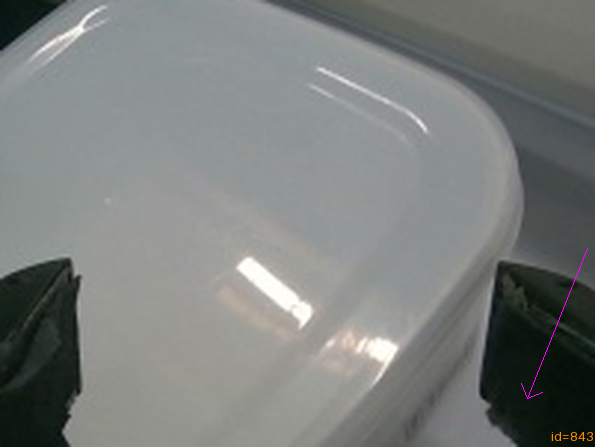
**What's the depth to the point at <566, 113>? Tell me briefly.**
It's about 18.8 centimeters away.

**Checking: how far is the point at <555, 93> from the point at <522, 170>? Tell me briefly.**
Estimated: 2.2 centimeters.

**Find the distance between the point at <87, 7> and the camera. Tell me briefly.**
Looks like 17.6 centimeters.

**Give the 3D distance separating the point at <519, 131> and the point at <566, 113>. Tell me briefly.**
It comes to 1.3 centimeters.

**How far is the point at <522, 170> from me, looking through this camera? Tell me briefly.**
About 18.6 centimeters.

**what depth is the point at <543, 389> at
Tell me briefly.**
It's 8.3 centimeters away.

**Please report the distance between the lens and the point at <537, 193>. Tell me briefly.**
The point at <537, 193> sits about 18.1 centimeters away.

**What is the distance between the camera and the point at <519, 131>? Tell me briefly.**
Estimated at 19.3 centimeters.

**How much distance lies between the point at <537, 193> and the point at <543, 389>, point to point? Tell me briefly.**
Approximately 10.7 centimeters.

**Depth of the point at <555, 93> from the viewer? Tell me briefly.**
The point at <555, 93> sits about 18.6 centimeters away.

